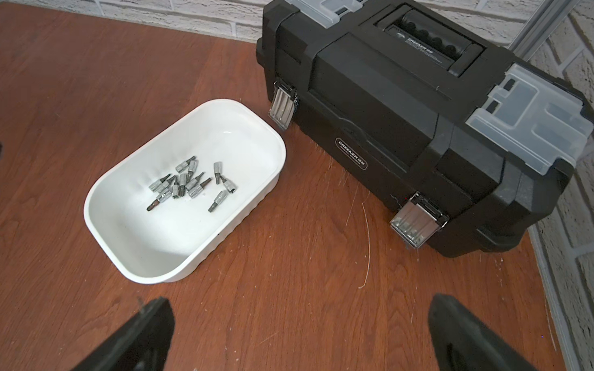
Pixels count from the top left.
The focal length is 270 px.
Query: Could you estimate how far the spot at pixel (549,135) is from the camera? [centimeters]
Result: 25.9 cm.
Query: Could you estimate how far the spot at pixel (20,184) is from the camera? [centimeters]
Result: 41.3 cm.
Query: Could you estimate how far the spot at pixel (591,249) is from the camera? [centimeters]
Result: 37.2 cm.
Query: Could you estimate how far the spot at pixel (311,241) is from the camera? [centimeters]
Result: 39.7 cm.
Query: Could you estimate how far the spot at pixel (510,295) is from the camera? [centimeters]
Result: 38.0 cm.
Query: Could you estimate how far the spot at pixel (115,317) is from the camera? [centimeters]
Result: 34.9 cm.
